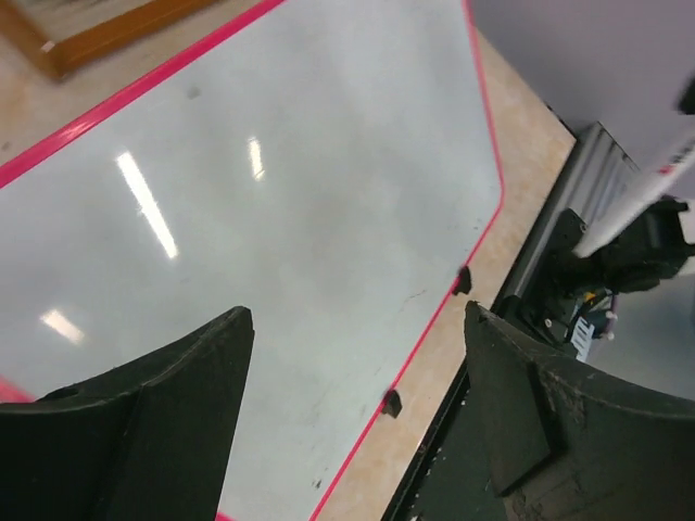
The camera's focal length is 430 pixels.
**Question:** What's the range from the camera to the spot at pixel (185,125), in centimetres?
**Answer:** That's 19.7 cm.

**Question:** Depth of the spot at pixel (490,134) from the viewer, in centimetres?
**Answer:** 45.3 cm from the camera.

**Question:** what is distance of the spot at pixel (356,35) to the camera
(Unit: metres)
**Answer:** It's 0.271 m away.

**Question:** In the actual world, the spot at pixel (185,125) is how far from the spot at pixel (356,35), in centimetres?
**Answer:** Around 13.6 cm, point to point.

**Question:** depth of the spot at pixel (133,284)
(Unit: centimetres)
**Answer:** The camera is 19.0 cm from the spot at pixel (133,284).

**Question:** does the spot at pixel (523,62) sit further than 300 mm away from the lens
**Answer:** Yes.

